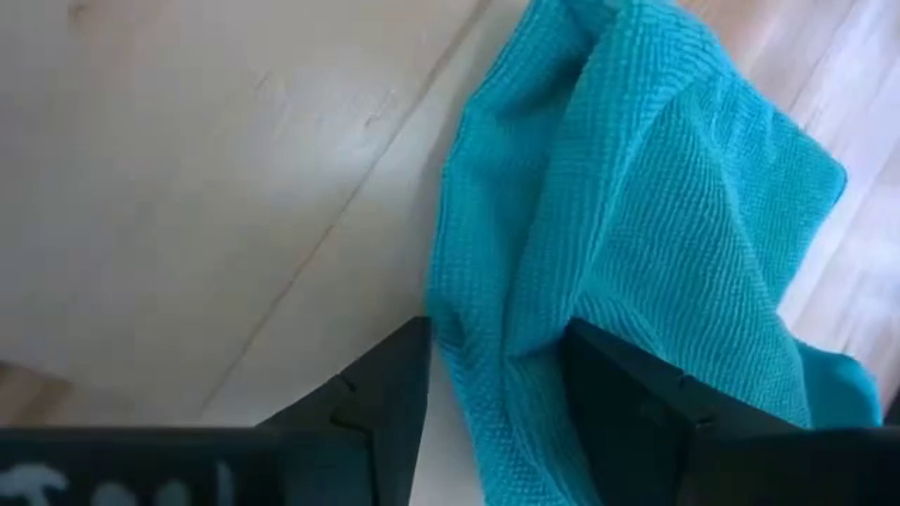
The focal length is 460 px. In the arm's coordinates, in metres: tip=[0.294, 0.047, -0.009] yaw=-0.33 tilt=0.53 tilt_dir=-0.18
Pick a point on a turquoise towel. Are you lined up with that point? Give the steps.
Turquoise towel: pixel (641, 190)
Where the gripper would land: (495, 333)
Error right in the image ≈ 0.036 m
Error up in the image ≈ 0.033 m
Image right, in the arm's axes = (cos(yaw), sin(yaw)) = (cos(-0.33), sin(-0.33)) = (0.946, -0.324)
Image up, in the arm's axes = (-sin(yaw), cos(yaw)) = (0.324, 0.946)
Move = error right × image right + error up × image up = 0.036 × (0.946, -0.324) + 0.033 × (0.324, 0.946) = (0.045, 0.020) m
Target = tip + move = (0.294, 0.047) + (0.045, 0.020) = (0.339, 0.067) m
Length of the move = √(0.045² + 0.020²) = 0.049 m
Lined up (within 0.02 m)? 0.049 ≥ 0.02, so no
